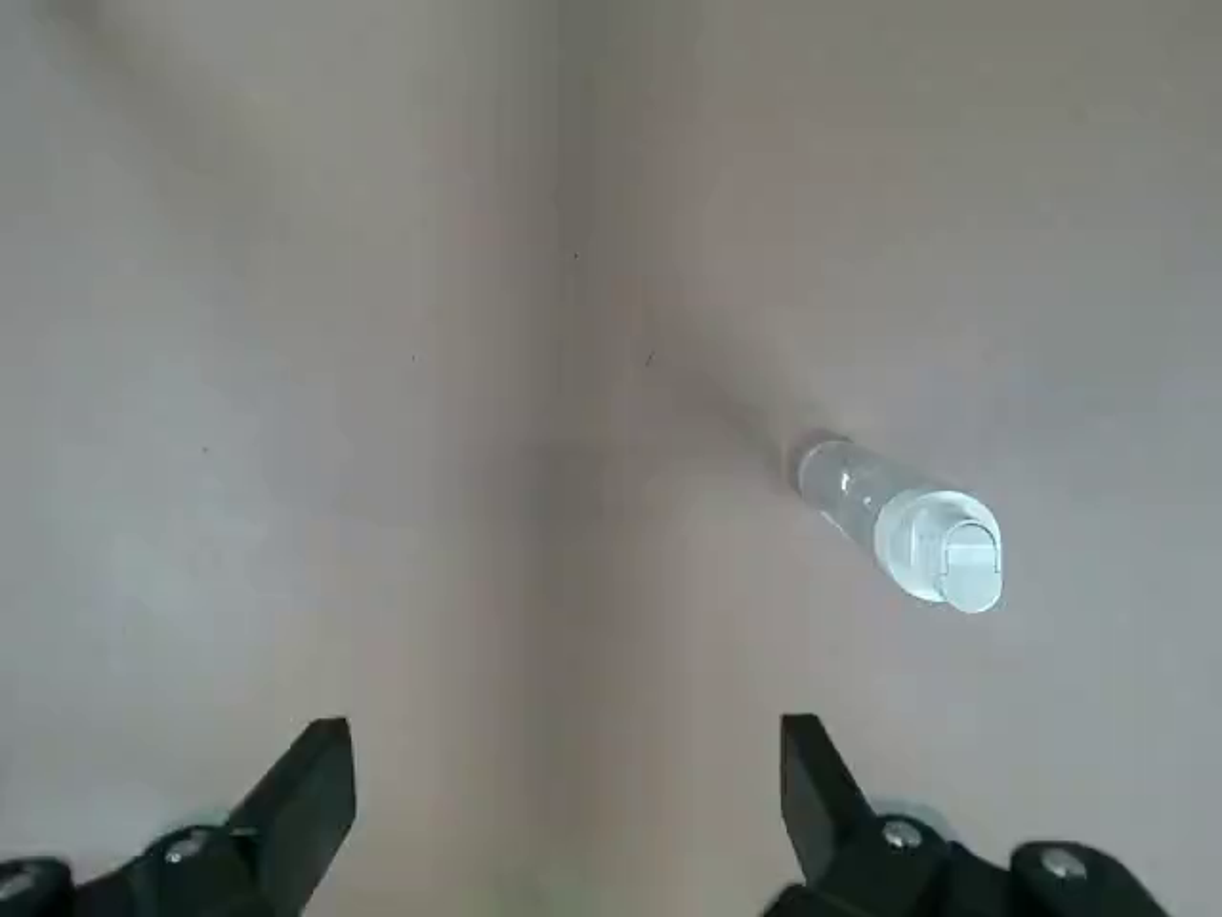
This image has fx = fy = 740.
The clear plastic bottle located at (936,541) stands 249 millimetres high.
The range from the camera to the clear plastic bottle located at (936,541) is 365 millimetres.
